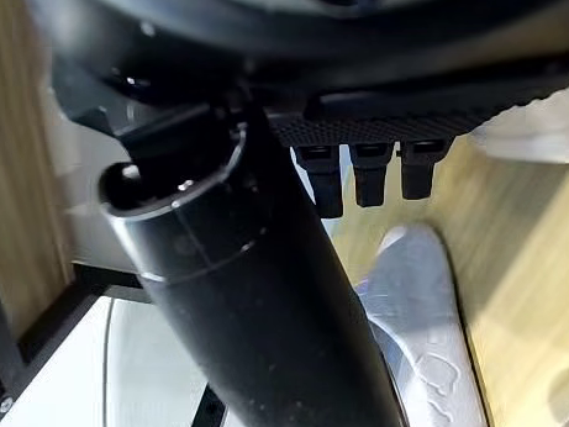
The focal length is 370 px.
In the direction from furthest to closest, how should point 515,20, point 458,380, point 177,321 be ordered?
point 458,380 → point 177,321 → point 515,20

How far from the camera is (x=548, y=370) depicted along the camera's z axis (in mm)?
139

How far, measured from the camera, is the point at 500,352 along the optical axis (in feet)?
0.56

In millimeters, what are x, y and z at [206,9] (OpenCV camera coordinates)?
(-9, -24, 47)

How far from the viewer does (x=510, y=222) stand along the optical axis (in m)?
0.18

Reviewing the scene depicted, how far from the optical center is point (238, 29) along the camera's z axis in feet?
0.15

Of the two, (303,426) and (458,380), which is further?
(458,380)

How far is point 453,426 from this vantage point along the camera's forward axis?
0.16m

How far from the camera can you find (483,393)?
0.576 feet

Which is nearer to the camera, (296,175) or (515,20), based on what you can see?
(515,20)

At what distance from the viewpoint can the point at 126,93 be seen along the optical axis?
0.06 metres

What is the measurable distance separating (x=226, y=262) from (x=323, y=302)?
20 millimetres

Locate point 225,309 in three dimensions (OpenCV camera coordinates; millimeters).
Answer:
(-10, 16, 62)

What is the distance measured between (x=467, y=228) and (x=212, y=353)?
7.73 inches

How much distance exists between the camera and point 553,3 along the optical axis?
0.04 meters

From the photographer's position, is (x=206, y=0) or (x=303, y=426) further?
(x=303, y=426)

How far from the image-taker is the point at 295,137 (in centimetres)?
7.3

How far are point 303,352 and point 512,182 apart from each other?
167 mm

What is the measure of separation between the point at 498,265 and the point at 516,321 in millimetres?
31

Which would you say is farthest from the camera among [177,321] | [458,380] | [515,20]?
[458,380]

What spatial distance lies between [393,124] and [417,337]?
0.523 feet

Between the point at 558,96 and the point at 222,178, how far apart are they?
141 millimetres

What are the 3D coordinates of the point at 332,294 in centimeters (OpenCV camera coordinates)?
(0.9, 1.5, 6.8)
